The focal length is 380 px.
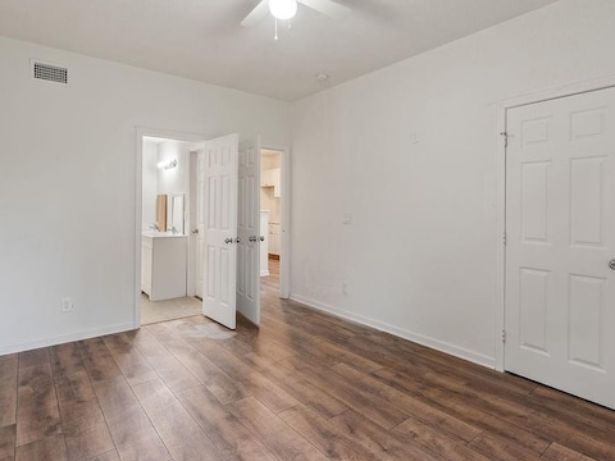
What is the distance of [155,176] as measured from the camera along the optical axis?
693 cm

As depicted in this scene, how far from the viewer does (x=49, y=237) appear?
3.53 m

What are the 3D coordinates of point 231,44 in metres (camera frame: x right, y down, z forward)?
(-0.66, -1.64, 3.31)

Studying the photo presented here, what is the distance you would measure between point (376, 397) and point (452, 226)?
1.56 meters

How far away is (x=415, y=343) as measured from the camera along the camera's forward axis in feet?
11.7

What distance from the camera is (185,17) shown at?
9.39 feet

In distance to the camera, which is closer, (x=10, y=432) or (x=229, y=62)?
(x=10, y=432)

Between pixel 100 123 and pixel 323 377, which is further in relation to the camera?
pixel 100 123

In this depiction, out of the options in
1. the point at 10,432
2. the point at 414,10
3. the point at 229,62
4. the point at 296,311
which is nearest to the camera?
the point at 10,432

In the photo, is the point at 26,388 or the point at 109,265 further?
the point at 109,265

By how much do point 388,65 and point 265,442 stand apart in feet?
11.2

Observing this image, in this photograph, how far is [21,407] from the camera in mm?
2503

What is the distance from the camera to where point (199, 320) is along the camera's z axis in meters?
4.30

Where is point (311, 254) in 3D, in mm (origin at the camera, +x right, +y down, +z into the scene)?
(66, 300, 4888)

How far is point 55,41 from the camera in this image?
3336mm

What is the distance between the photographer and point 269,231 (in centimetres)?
954

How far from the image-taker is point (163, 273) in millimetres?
5244

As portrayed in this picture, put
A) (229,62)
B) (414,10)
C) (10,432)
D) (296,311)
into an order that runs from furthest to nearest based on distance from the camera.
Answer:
(296,311), (229,62), (414,10), (10,432)

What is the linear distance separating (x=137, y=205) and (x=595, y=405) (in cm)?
415

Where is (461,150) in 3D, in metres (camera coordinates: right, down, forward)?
(1.32, -0.68, 3.16)

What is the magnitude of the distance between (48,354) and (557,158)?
4.34m

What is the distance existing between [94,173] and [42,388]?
6.32 feet

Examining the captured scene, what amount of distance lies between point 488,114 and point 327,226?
7.32 ft
